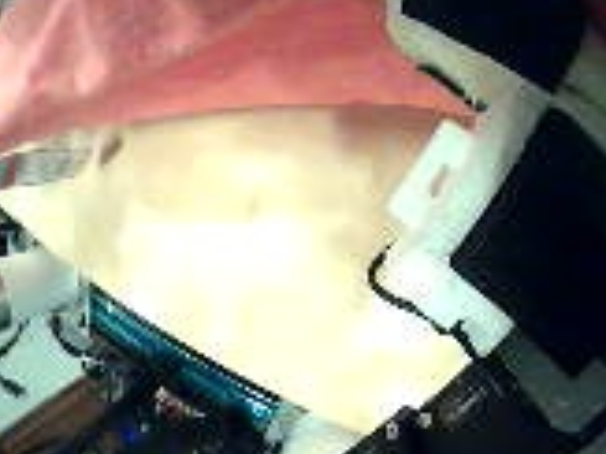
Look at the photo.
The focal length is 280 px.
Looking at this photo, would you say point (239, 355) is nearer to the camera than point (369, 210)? no
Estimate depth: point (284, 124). 0.186 m
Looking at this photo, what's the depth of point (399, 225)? 0.172 m
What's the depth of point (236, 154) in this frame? 0.199 m
